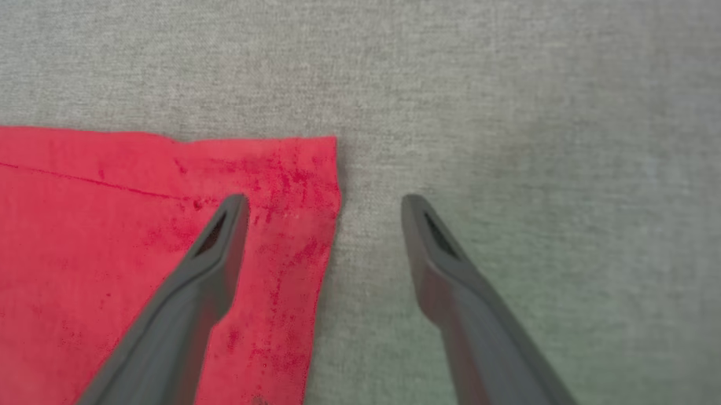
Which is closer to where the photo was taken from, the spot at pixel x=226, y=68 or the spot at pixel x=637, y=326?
The nearer one is the spot at pixel x=637, y=326.
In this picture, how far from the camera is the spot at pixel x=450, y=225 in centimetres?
Estimated at 11.9 centimeters.
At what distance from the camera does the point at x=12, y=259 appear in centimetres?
13.3 centimeters.
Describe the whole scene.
A red piece of cloth lies on a grey, fabric-like surface, filling the lower left of the view. Two dark gripper fingers reach in from the bottom, one over the cloth and the other over the bare surface.
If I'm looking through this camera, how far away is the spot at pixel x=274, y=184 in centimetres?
It's about 12.3 centimeters away.
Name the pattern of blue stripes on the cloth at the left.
The cloth at the left is plain red, with no blue stripes.
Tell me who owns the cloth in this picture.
Can't tell from the photo.
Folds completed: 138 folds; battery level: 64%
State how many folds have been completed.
138 folds
